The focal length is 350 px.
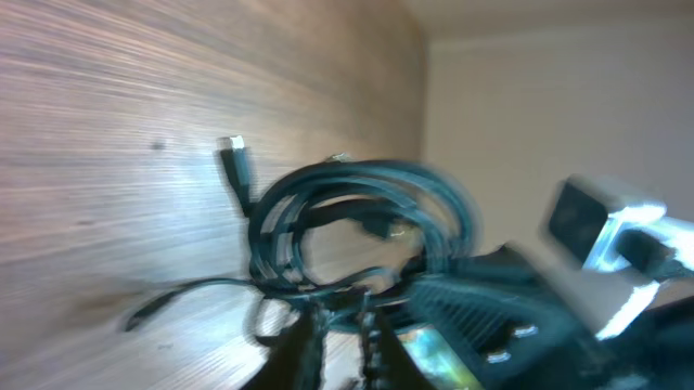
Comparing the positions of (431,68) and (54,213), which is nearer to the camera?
(54,213)

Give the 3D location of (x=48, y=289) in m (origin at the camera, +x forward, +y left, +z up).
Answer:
(0.211, 0.182, -0.057)

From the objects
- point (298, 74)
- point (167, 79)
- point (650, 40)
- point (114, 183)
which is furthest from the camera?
point (650, 40)

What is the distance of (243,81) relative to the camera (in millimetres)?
343

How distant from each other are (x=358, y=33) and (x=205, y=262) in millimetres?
422

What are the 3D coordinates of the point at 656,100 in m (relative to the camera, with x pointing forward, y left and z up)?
(0.741, -0.657, 0.204)

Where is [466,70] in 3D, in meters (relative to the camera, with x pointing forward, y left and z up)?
(0.894, -0.303, 0.319)

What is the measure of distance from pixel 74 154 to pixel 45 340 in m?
0.115

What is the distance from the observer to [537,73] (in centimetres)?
82.8

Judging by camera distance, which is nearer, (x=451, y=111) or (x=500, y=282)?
(x=500, y=282)

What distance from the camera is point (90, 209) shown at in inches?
9.00

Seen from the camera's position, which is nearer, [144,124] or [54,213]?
[54,213]

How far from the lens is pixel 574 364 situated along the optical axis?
177 mm

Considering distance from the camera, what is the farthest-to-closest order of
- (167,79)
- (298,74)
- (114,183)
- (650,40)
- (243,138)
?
(650,40) > (298,74) > (243,138) > (167,79) > (114,183)

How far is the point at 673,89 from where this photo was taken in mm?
728

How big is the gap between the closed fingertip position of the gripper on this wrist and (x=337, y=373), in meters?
0.556

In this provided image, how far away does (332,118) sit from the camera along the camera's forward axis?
0.503 meters

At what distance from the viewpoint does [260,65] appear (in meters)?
0.363

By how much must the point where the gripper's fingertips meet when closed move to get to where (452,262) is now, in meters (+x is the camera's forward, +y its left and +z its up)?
(0.096, -0.058, -0.003)

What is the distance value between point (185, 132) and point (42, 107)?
97 mm

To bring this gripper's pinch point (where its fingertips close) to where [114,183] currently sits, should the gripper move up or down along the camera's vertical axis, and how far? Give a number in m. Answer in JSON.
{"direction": "up", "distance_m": 0.042}

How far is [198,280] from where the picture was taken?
31.2 centimetres

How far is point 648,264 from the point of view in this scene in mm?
170

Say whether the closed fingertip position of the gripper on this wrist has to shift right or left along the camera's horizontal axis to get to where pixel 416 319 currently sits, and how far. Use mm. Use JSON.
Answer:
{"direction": "right", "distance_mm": 38}

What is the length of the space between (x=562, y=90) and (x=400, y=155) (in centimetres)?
41.2

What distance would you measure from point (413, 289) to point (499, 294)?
0.044m

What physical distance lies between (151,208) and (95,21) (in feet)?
0.427
